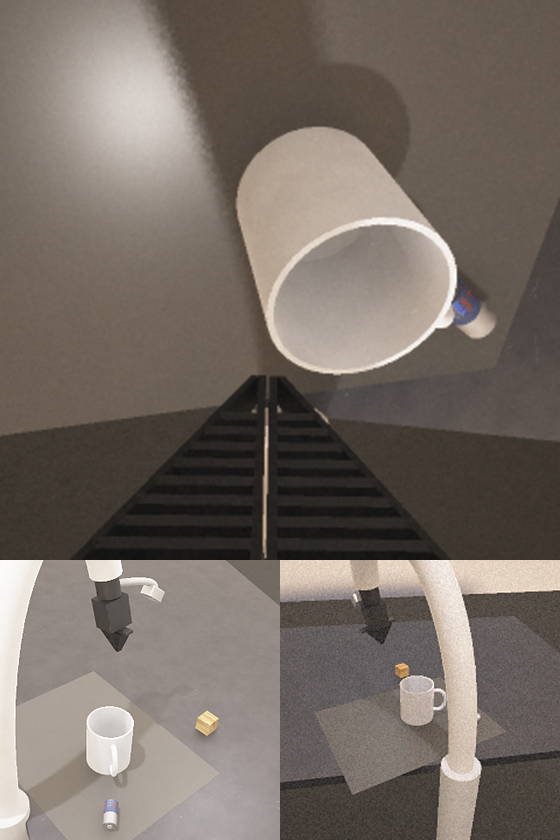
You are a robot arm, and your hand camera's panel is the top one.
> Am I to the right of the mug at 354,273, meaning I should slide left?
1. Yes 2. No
2. No
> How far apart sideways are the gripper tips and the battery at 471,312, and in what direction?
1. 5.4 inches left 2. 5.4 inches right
2. 5.4 inches right
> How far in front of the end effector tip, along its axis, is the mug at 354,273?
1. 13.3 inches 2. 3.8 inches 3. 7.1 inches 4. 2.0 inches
3. 7.1 inches
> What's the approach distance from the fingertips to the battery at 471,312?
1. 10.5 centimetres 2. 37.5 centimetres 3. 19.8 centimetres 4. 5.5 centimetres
3. 19.8 centimetres
